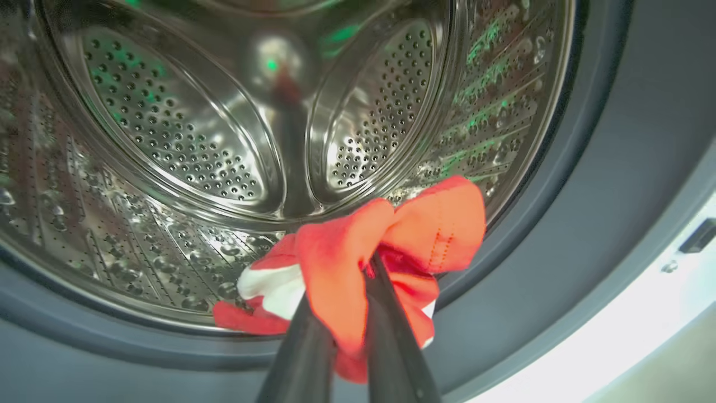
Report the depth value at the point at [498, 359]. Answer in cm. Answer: 14.7
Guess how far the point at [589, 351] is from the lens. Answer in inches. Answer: 5.4
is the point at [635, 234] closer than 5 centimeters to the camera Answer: No
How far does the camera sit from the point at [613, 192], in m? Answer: 0.114
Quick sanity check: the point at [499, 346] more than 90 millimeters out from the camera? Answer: Yes
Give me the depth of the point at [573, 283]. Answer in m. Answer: 0.125
